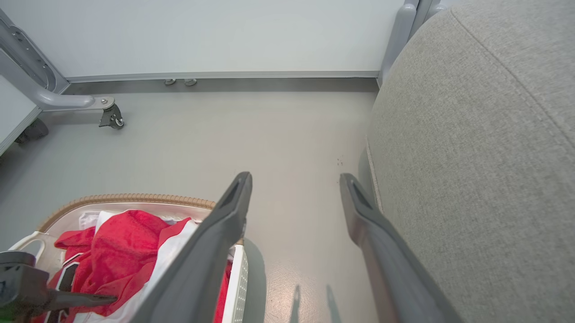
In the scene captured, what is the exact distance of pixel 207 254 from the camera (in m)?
0.067

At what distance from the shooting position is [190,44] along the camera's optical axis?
54.5 centimetres

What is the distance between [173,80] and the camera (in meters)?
0.709

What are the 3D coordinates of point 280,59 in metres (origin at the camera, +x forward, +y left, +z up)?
(0.568, 0.017, 0.262)

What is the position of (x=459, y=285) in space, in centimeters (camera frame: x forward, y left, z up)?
(15.5, -12.5, -9.1)

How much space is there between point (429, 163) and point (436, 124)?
0.037 meters

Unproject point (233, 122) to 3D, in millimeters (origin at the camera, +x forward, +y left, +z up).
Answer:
(597, 145, 103)

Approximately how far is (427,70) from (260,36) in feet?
1.365

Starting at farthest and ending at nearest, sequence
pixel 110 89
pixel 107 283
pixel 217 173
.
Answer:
pixel 110 89
pixel 217 173
pixel 107 283

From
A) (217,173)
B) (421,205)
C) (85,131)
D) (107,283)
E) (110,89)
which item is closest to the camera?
(421,205)

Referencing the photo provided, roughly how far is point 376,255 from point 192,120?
2.059 feet

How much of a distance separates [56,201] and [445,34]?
77.1 centimetres

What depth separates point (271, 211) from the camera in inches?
17.50

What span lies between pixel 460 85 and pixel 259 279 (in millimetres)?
382

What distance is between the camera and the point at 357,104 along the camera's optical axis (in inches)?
24.23

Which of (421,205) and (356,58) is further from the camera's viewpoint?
(356,58)

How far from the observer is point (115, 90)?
2.335 feet

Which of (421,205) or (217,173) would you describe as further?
(217,173)

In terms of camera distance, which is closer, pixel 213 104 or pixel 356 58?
pixel 356 58

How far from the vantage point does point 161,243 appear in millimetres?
277

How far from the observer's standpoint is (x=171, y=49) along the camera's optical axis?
557mm

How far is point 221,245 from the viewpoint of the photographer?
0.074 metres

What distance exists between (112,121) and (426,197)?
70.3 centimetres
